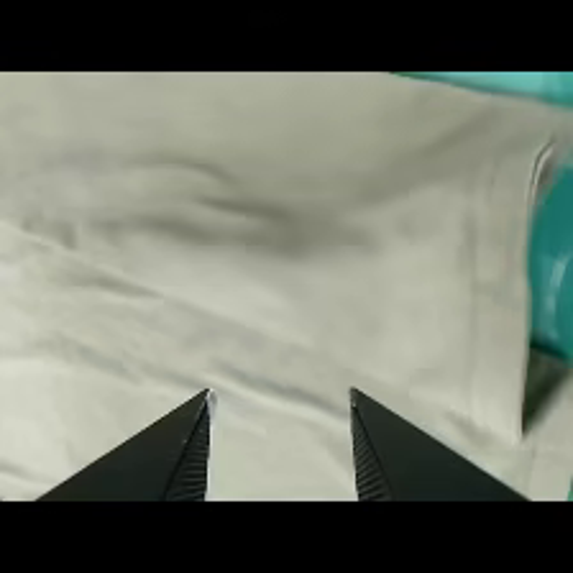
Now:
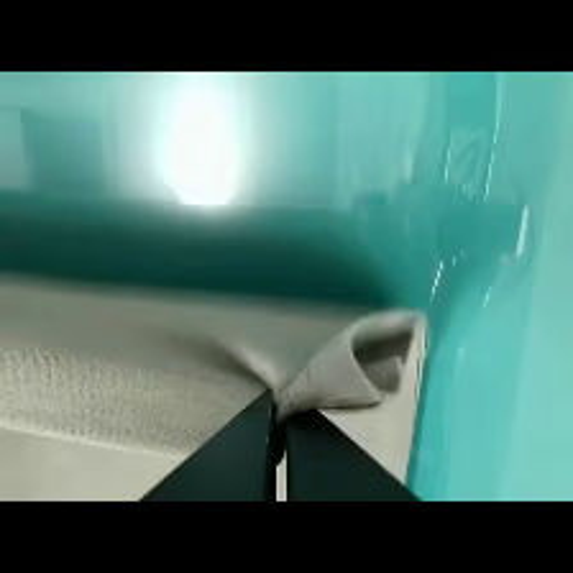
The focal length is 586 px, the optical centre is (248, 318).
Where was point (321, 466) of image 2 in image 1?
on the gripper
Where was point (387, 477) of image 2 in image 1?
on the gripper
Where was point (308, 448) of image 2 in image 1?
on the gripper
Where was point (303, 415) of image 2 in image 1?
on the gripper
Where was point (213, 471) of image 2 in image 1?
on the gripper
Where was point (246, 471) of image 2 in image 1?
on the gripper
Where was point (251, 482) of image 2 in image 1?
on the gripper
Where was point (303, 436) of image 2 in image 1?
on the gripper
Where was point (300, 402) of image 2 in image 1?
on the gripper
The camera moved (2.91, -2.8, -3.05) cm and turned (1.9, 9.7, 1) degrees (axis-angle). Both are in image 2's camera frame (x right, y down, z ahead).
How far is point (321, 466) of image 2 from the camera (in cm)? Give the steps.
Same point in image 1: it moves with the camera, so can't triangulate
Depth ≈ 11.6 cm
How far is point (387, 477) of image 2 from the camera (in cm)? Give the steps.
Same point in image 1: it moves with the camera, so can't triangulate
Depth ≈ 11.1 cm
